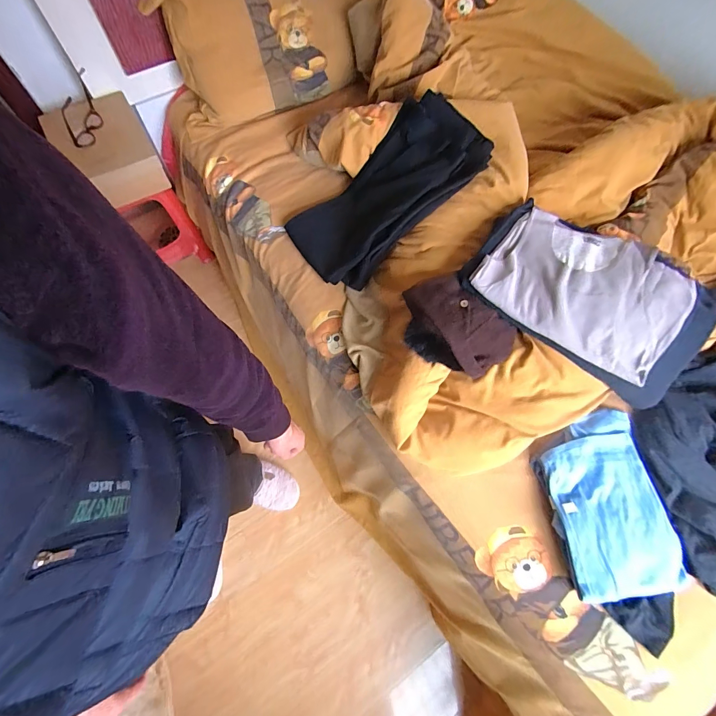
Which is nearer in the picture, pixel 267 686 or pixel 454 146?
pixel 454 146

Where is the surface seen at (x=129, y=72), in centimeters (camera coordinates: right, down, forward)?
(-67.7, -84.3, 99.3)

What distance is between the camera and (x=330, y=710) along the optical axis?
3.374 feet

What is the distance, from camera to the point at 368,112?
89.1 centimetres

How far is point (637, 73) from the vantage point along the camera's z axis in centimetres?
110.1

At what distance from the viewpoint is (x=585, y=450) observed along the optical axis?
2.593 ft

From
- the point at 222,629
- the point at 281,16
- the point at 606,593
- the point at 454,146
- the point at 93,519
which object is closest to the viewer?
the point at 93,519

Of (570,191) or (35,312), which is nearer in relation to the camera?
(35,312)

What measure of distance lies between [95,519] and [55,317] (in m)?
0.122

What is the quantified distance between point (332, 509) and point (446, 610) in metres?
0.426

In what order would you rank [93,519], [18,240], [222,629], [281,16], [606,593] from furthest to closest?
[222,629] → [281,16] → [606,593] → [93,519] → [18,240]

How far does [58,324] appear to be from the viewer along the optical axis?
0.450ft

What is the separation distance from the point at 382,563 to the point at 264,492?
43.1cm

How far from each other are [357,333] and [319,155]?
534mm

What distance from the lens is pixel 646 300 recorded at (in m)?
0.736

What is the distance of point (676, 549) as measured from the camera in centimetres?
75.1

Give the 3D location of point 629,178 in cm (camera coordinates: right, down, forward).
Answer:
(64.3, -43.0, 88.1)

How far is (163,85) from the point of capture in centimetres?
101.7

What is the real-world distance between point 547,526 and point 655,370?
37.3cm

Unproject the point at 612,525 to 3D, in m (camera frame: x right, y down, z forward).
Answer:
(0.490, 0.322, 0.743)

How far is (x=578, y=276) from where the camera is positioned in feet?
2.485

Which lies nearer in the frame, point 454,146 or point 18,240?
point 18,240

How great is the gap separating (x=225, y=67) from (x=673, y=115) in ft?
3.766
